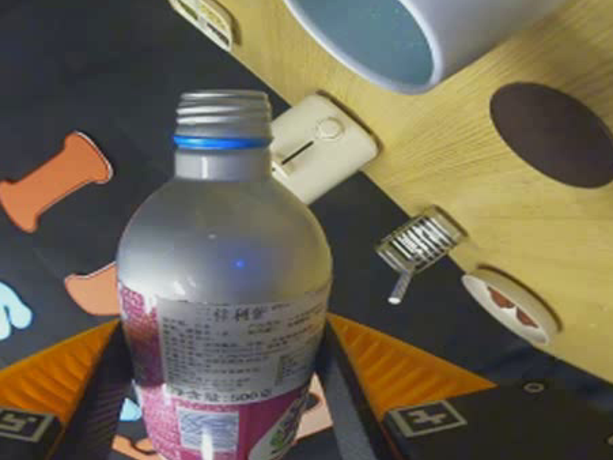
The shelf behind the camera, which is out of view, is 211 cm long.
### camera to point column 330, row 127 distance pls
In m, please.
0.484

### Does point column 76, row 389 or point column 317, row 245 sit farther from the camera?
point column 317, row 245

### How far off is the bottle at column 224, row 272 from whoever took this picture? In m, please.
0.104

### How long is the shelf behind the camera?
The shelf behind the camera is 211 cm long.

### Of the dark round coaster at column 553, row 135 and point column 457, row 55, which one is farther from the camera?
dark round coaster at column 553, row 135

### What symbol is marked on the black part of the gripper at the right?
Plus

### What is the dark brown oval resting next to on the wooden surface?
The dark brown oval is next to the white cup-like container.

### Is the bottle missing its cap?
Yes, it's uncapped.

